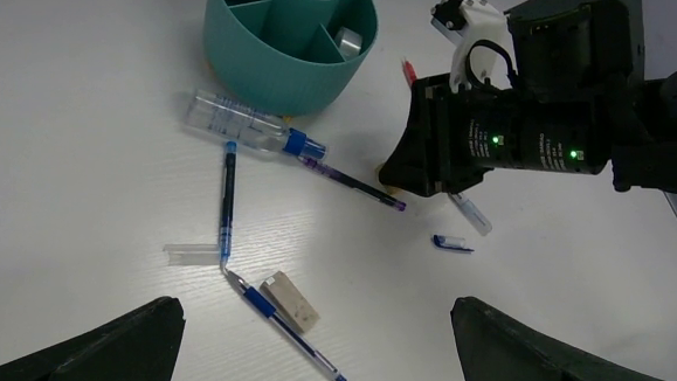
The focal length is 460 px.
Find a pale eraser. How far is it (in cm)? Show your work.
Location: (282, 292)
Endpoints: (269, 277), (311, 328)
Apparent size = √((311 − 269)² + (328 − 277)²) = 66 px
Real size ≈ 5.4 cm
Distance = focal length × real size / apparent size = 460 × 5.4 / 66 = 37.6 cm
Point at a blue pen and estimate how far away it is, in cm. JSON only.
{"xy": [258, 302], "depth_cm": 37.3}
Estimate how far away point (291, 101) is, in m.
0.41
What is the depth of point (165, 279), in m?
0.35
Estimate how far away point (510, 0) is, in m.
0.69
